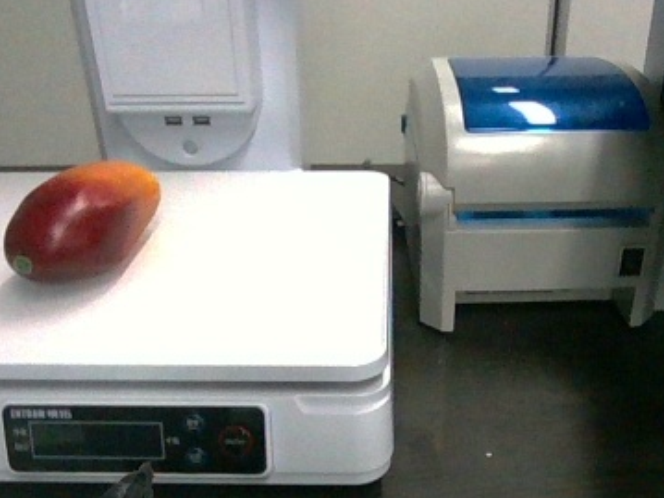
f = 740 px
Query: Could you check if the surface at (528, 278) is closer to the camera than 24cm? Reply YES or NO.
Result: NO
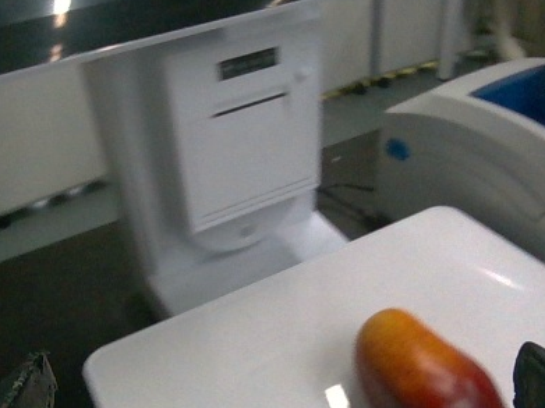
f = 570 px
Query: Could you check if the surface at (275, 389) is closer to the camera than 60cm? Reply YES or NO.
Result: YES
